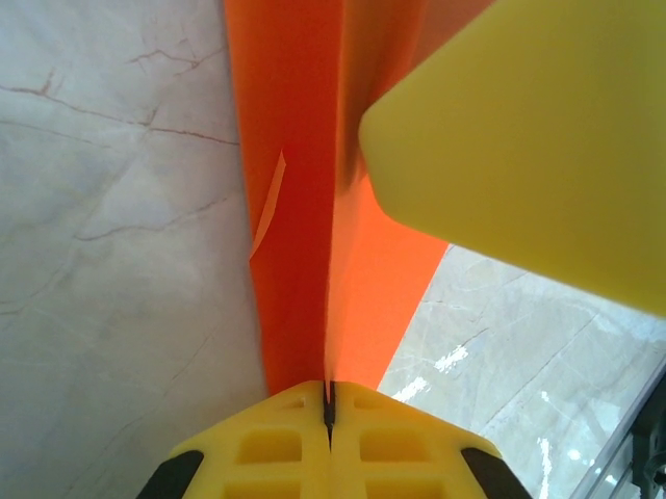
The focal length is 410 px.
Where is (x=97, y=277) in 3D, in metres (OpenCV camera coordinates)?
(-0.038, 0.004, 0.067)

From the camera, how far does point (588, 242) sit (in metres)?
0.04

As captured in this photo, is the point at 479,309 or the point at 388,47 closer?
the point at 388,47

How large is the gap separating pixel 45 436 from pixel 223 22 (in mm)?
77

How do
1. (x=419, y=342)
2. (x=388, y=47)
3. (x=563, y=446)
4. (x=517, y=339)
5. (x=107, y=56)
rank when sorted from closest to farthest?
(x=107, y=56)
(x=388, y=47)
(x=419, y=342)
(x=517, y=339)
(x=563, y=446)

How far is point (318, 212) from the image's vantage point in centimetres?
8.1

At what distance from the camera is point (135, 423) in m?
0.07

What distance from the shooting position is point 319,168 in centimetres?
7.9

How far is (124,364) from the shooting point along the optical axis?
71 millimetres

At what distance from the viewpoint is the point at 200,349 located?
0.260ft

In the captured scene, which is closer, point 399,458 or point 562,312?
point 399,458

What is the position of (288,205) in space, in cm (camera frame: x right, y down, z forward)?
(-0.7, -0.9, 8.0)

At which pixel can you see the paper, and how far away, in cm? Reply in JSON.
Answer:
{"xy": [296, 208], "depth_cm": 8.0}

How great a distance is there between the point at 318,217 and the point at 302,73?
0.089ft

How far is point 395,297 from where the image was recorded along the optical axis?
111 mm

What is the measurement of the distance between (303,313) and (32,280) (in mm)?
47

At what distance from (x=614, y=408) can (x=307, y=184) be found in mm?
261

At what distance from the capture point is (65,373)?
6.6 cm
